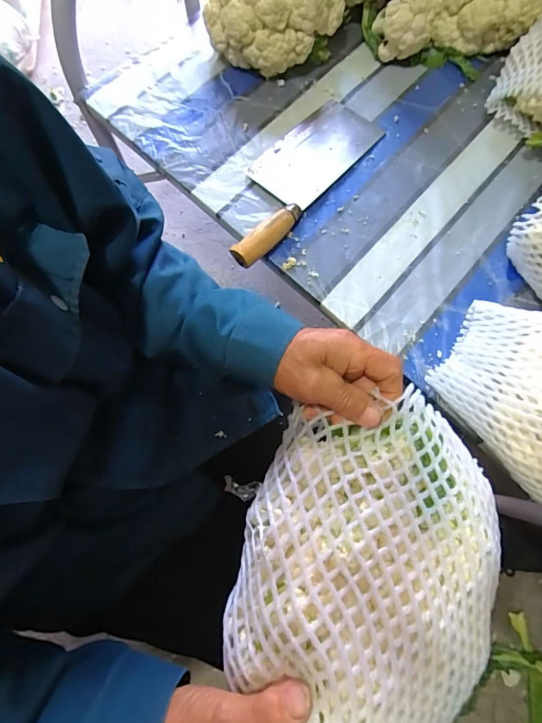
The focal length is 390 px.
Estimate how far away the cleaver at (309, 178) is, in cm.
49.0
